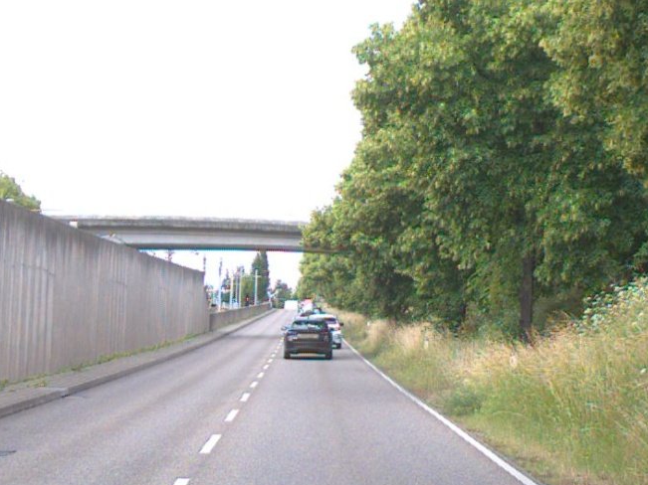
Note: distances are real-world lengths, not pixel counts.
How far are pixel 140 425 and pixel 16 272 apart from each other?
8.38m

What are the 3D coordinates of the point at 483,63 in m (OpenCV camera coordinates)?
(3.24, -3.48, 32.78)

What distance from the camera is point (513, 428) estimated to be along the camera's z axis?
2221cm

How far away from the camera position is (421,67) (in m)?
32.2

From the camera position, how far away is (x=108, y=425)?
77.3ft

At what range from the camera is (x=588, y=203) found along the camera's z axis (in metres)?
31.6

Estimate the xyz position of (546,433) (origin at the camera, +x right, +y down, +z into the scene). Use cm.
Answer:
(288, 237, 2068)

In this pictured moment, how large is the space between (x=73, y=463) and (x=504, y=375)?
9.89 m

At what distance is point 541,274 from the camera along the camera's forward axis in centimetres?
3195

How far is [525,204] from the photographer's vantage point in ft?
114

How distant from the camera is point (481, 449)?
64.8 feet

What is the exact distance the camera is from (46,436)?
2109cm

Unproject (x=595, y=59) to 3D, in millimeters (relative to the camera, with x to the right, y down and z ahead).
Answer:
(2360, -1515, 13973)

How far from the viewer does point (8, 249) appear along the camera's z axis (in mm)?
30193
